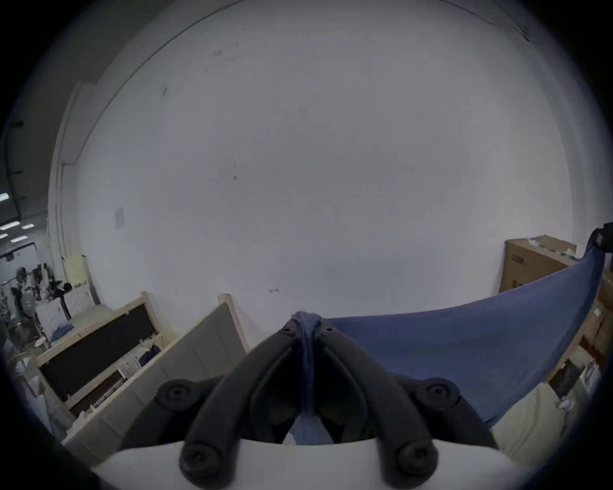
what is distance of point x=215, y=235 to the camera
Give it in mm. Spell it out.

eight hundred thirty-one millimetres

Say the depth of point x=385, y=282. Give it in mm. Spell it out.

seven hundred thirty-one millimetres

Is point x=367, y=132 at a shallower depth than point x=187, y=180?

yes

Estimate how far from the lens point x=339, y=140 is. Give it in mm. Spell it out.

six hundred forty-three millimetres

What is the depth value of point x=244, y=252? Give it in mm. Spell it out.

eight hundred twenty millimetres

